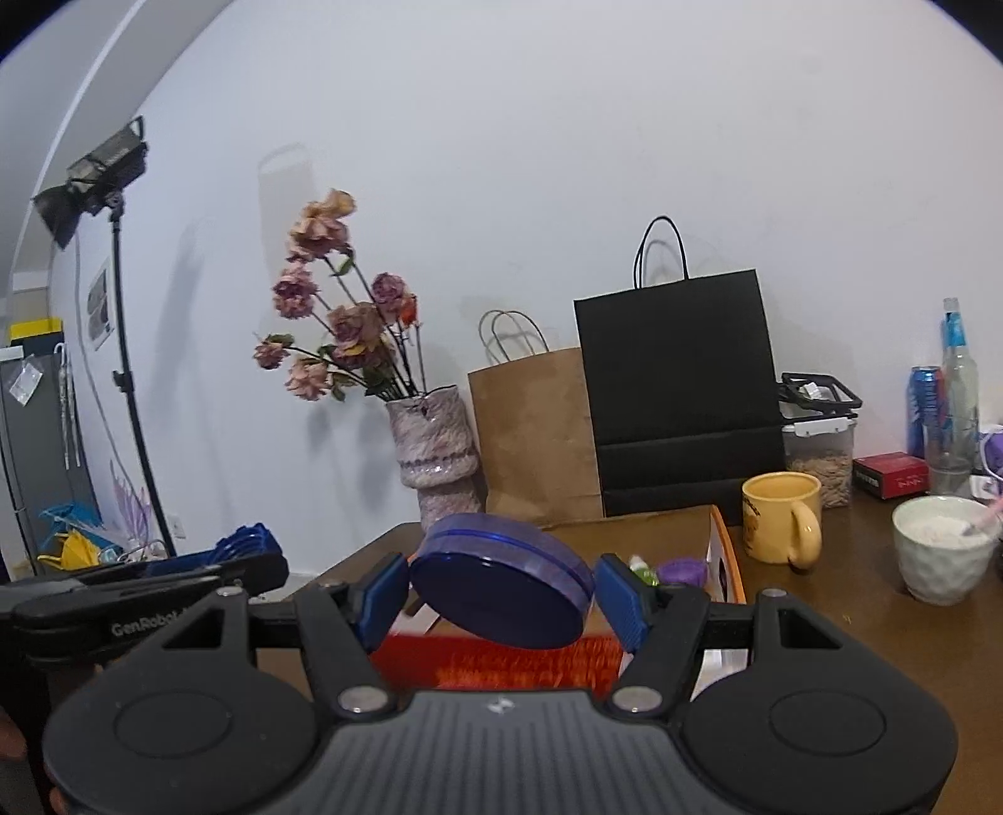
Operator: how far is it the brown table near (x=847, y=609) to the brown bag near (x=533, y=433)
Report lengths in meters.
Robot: I'd say 0.496 meters.
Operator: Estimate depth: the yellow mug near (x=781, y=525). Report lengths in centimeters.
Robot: The yellow mug near (x=781, y=525) sits about 42.1 centimeters away.
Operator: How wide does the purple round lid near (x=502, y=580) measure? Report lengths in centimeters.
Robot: Best guess: 5.3 centimeters.
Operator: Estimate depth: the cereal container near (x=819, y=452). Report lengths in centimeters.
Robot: 50.6 centimeters.
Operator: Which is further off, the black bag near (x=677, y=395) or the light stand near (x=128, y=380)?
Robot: It's the light stand.
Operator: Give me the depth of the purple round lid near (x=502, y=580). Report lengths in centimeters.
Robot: I'd say 12.8 centimeters.
